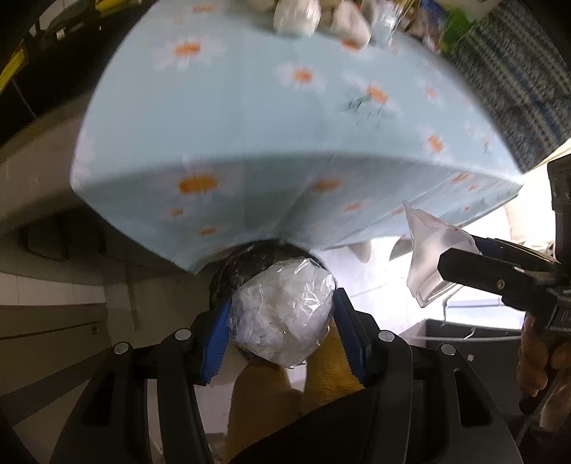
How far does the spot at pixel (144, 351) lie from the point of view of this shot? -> Depth: 0.065 meters.
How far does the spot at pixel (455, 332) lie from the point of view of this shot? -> Depth: 0.865 meters.
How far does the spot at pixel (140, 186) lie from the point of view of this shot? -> Depth: 0.109 meters.
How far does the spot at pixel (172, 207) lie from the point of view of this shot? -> Depth: 0.152 meters.
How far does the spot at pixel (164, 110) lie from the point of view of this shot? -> Depth: 0.105 meters.
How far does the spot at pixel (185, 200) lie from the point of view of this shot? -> Depth: 0.148 meters.
